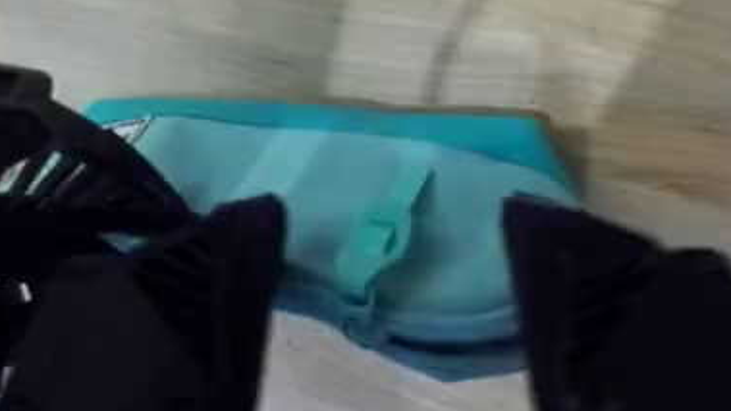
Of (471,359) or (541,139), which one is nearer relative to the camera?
(471,359)

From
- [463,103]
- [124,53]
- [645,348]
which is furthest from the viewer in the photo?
[124,53]

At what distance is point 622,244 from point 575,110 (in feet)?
0.352

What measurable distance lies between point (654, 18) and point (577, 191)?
6.7cm

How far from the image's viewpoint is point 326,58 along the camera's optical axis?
0.925ft

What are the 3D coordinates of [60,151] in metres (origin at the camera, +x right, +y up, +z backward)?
(-0.080, 0.014, -0.187)

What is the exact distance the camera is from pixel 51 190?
200mm

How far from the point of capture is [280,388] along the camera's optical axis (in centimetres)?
33.8

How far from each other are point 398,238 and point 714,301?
0.089m

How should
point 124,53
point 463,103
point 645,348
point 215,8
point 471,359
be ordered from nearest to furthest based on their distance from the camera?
point 645,348 < point 471,359 < point 463,103 < point 215,8 < point 124,53

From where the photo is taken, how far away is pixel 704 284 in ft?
0.452

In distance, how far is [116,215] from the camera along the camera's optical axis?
209 millimetres

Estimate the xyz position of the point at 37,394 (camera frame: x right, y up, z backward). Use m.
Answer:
(-0.054, -0.031, -0.121)

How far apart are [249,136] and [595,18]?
0.426ft

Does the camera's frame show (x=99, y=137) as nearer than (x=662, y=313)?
No

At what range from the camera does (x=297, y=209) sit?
9.03 inches

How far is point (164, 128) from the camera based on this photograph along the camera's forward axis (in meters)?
0.270

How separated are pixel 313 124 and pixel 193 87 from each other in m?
0.077

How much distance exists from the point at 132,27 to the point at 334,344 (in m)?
0.167

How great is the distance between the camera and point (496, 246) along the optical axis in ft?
0.683

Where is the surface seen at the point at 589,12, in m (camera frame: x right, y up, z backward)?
(0.078, 0.067, -0.240)

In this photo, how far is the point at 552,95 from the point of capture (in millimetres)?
253

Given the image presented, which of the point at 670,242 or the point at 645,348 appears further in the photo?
the point at 670,242
